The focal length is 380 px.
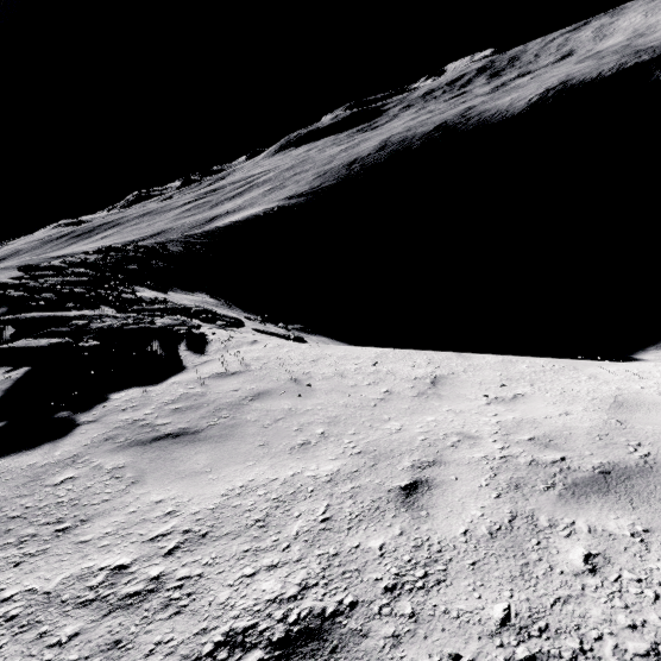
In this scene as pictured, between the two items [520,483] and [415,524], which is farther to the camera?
[520,483]

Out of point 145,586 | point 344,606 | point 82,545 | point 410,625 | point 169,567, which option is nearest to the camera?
point 410,625

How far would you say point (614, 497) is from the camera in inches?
98.7

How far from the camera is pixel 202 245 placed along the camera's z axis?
4270 cm

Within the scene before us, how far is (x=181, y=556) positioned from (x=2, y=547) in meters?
1.45

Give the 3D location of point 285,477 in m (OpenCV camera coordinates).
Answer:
(-0.39, 1.27, 3.33)

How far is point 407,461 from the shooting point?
337 cm

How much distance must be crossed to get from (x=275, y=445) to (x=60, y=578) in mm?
2057

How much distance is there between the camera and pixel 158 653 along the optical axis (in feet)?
5.62

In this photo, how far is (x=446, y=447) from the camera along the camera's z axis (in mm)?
3575

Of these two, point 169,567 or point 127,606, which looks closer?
point 127,606

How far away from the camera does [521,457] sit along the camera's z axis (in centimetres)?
322

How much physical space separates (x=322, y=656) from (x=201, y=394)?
14.1 feet

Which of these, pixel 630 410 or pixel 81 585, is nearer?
pixel 81 585

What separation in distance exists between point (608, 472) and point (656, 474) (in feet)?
0.93

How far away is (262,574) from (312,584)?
31cm

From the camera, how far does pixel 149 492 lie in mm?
3321

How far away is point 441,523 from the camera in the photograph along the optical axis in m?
2.43

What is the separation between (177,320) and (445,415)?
7.87 m

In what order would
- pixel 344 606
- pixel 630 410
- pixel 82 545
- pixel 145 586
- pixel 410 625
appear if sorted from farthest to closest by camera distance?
pixel 630 410, pixel 82 545, pixel 145 586, pixel 344 606, pixel 410 625

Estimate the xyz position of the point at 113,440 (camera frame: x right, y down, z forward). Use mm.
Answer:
(-2435, 1231, 4264)

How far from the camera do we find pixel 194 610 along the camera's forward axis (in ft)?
6.36

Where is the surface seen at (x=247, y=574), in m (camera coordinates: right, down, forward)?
(-0.46, 1.36, 2.16)
